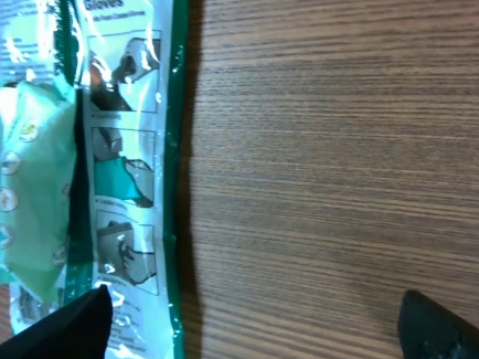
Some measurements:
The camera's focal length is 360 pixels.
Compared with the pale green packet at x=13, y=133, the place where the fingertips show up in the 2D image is lower.
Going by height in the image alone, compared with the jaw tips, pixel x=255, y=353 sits lower.
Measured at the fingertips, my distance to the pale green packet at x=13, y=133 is 16 centimeters.
